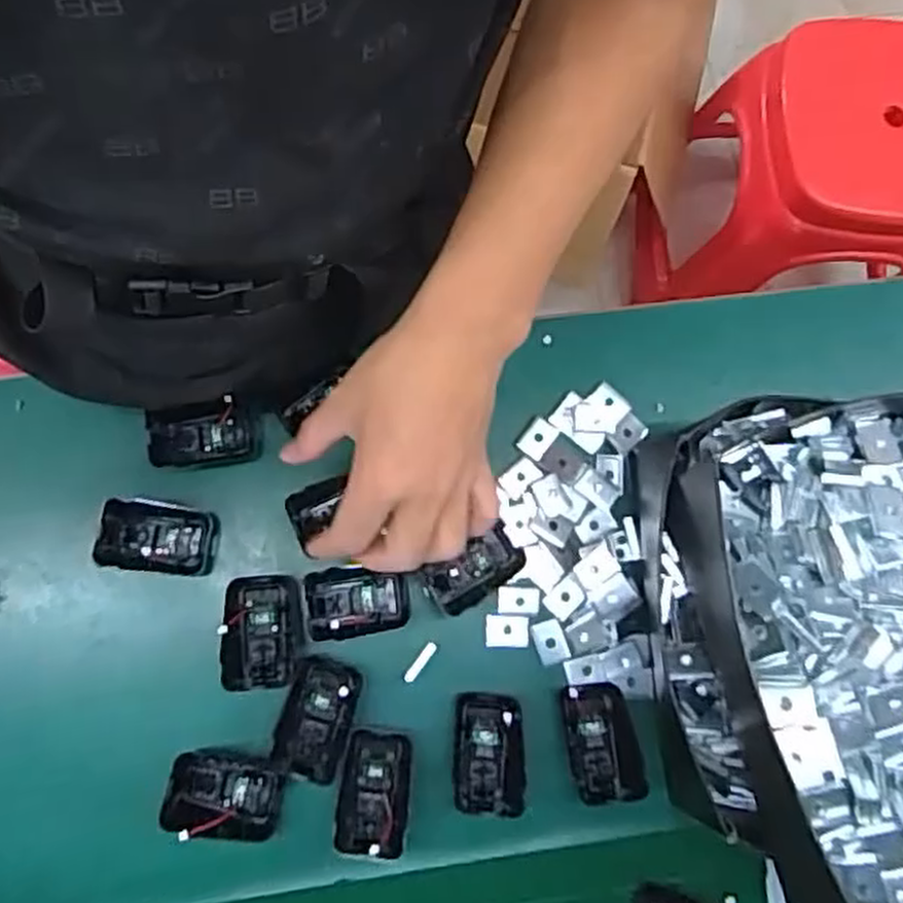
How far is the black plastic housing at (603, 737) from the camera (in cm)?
50.5
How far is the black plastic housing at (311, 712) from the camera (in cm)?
49.6
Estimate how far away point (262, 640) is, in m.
0.496
